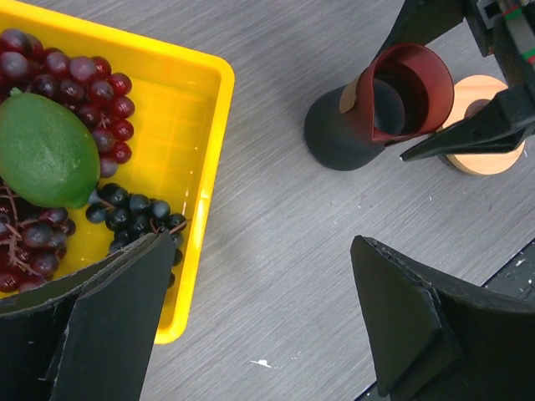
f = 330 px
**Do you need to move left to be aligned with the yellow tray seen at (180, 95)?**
Yes

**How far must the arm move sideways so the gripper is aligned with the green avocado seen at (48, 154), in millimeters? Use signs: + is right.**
-148

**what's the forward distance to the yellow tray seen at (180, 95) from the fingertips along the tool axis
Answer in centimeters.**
21.7

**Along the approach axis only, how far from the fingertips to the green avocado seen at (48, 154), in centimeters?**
9.0

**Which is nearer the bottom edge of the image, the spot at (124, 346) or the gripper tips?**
The spot at (124, 346)

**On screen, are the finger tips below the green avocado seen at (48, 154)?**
Yes

